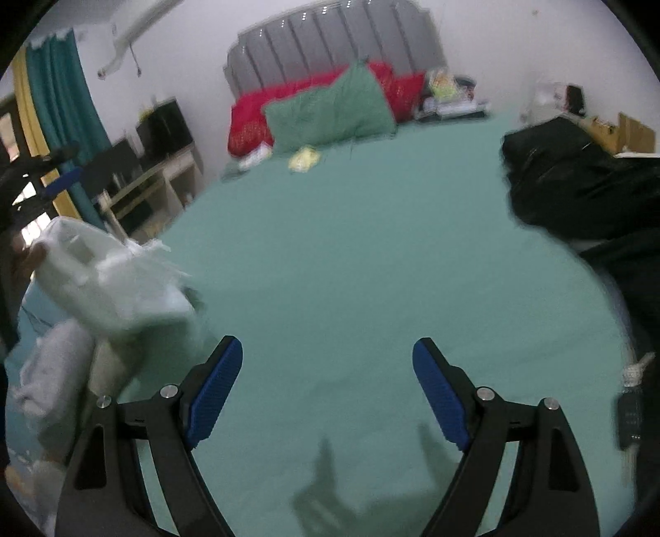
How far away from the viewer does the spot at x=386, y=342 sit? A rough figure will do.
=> 9 inches
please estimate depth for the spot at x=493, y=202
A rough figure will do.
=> 14 inches
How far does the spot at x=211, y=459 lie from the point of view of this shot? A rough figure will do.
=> 7 inches
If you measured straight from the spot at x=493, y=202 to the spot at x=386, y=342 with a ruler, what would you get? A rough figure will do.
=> 13 inches
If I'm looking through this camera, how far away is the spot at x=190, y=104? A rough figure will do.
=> 55 inches
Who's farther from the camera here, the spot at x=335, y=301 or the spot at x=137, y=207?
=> the spot at x=137, y=207
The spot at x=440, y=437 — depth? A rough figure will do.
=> 6 inches
